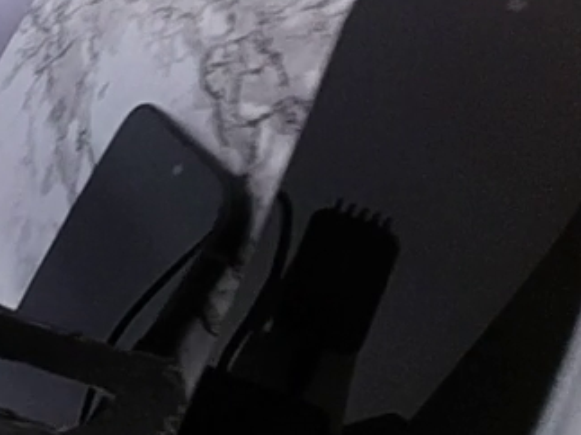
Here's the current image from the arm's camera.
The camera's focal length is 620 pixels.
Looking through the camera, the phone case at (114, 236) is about 16 centimetres away.
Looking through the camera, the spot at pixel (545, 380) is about 8 centimetres away.
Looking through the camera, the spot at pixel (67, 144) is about 23 centimetres away.
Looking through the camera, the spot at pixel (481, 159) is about 10 centimetres away.
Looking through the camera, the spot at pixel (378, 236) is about 11 centimetres away.
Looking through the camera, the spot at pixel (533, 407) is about 8 centimetres away.
